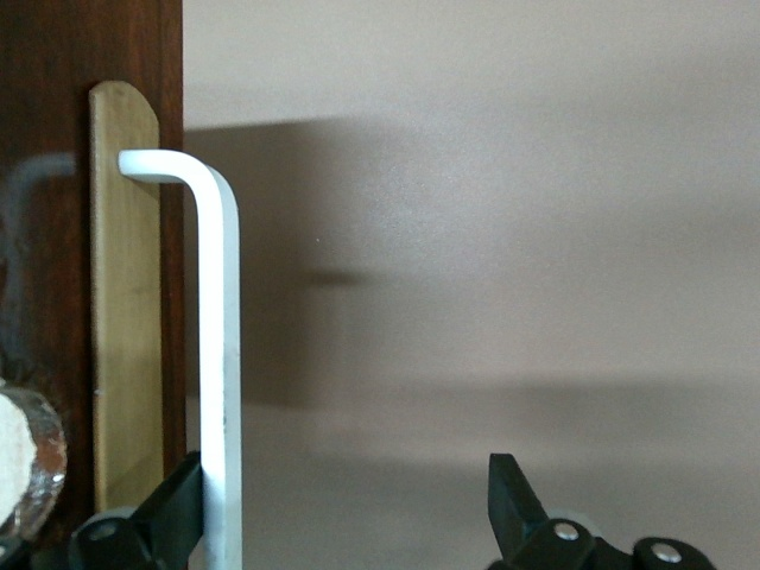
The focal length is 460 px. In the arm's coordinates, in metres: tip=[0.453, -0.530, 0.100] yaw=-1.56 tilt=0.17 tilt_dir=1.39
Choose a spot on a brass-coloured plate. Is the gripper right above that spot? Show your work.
Brass-coloured plate: at (125, 124)
Spot straight below the gripper: (396, 384)
Error right in the picture ≈ -0.067 m
Error up in the picture ≈ 0.118 m
Picture right, in the arm's axes = (cos(yaw), sin(yaw)) = (cos(-1.56), sin(-1.56)) = (0.011, -1.000)
Picture up, in the arm's axes = (-sin(yaw), cos(yaw)) = (1.000, 0.011)
Move = error right × picture right + error up × picture up = -0.067 × (0.011, -1.000) + 0.118 × (1.000, 0.011) = (0.117, 0.068) m
Goal = tip + move = (0.453, -0.530) + (0.117, 0.068) = (0.570, -0.462) m
Distance to move = √(0.117² + 0.068²) = 0.135 m
Lined up (within 0.02 m)? 0.135 ≥ 0.02, so no
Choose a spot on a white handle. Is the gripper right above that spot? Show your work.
White handle: at (140, 165)
Spot straight below the gripper: (396, 384)
Error right in the picture ≈ -0.058 m
Error up in the picture ≈ 0.103 m
Picture right, in the arm's axes = (cos(yaw), sin(yaw)) = (cos(-1.56), sin(-1.56)) = (0.011, -1.000)
Picture up, in the arm's axes = (-sin(yaw), cos(yaw)) = (1.000, 0.011)
Move = error right × picture right + error up × picture up = -0.058 × (0.011, -1.000) + 0.103 × (1.000, 0.011) = (0.102, 0.059) m
Goal = tip + move = (0.453, -0.530) + (0.102, 0.059) = (0.555, -0.471) m
Distance to move = √(0.102² + 0.059²) = 0.118 m
Lined up (within 0.02 m)? 0.118 ≥ 0.02, so no
